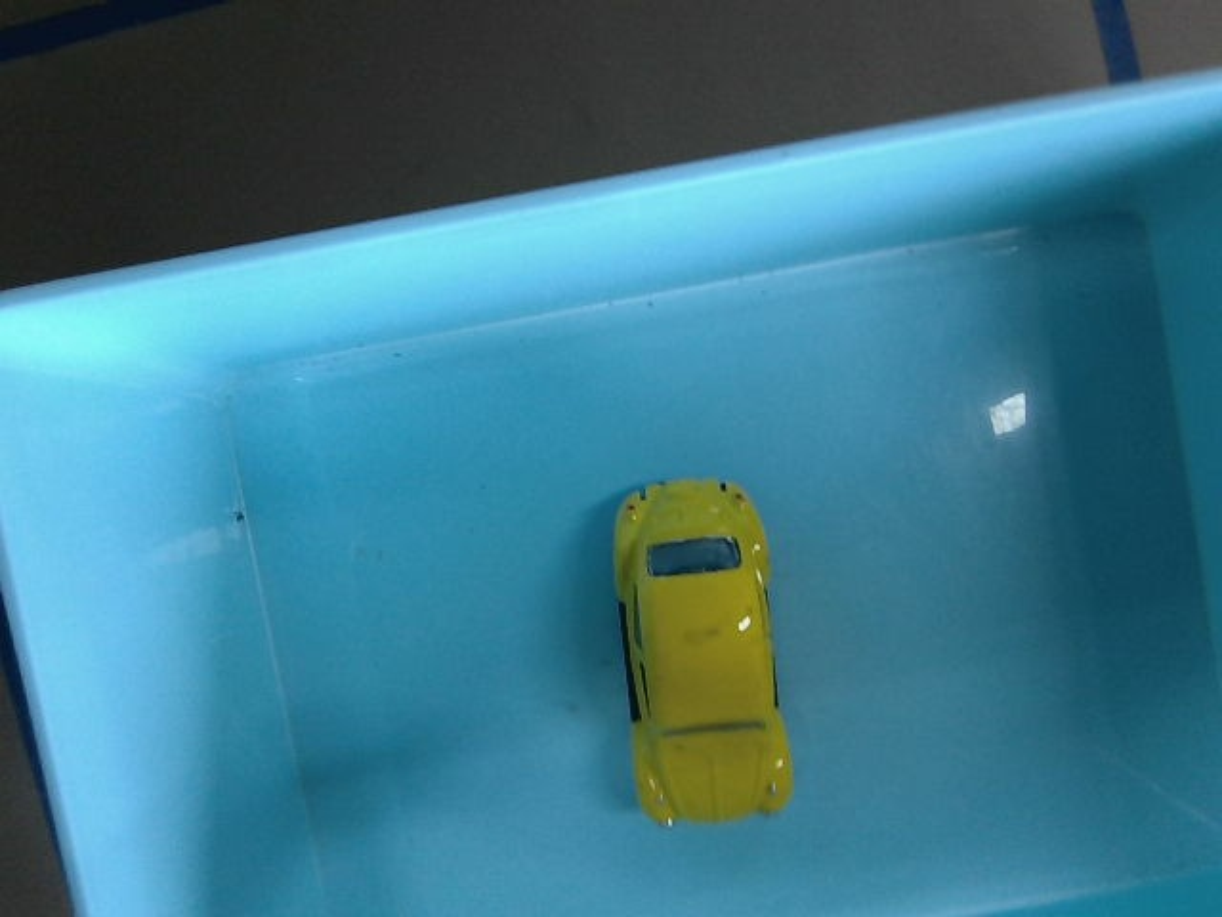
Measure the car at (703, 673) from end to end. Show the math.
Real size ≈ 10.1 cm
Opposite edges: (684, 479), (718, 820)
Apparent size = √((718 - 684)² + (820 - 479)²) = 343 px
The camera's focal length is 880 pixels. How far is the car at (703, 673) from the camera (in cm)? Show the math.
Depth = focal length · real size / apparent size = 880 · 10.1 / 343 = 25.9 cm
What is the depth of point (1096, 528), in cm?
28.3
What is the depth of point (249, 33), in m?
0.28
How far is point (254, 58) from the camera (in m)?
0.28
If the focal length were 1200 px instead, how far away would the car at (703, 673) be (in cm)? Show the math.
Depth = focal length · real size / apparent size = 1200 · 10.1 / 343 = 35.3 cm
